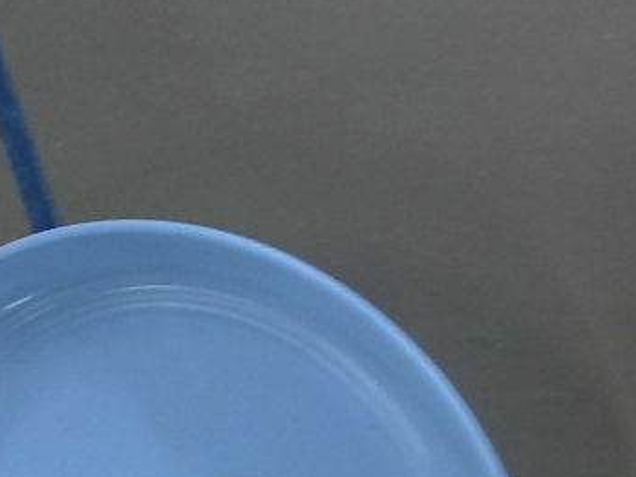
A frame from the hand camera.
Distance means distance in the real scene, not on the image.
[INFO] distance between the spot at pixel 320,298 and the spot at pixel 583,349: 7 cm.
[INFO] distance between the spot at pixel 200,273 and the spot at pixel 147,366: 3 cm.
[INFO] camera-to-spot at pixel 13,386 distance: 24 cm.
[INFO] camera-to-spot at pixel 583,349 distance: 21 cm.
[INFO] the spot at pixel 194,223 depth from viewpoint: 24 cm.
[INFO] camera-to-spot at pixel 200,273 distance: 22 cm.
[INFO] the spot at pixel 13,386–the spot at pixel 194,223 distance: 7 cm.
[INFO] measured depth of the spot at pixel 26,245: 22 cm.
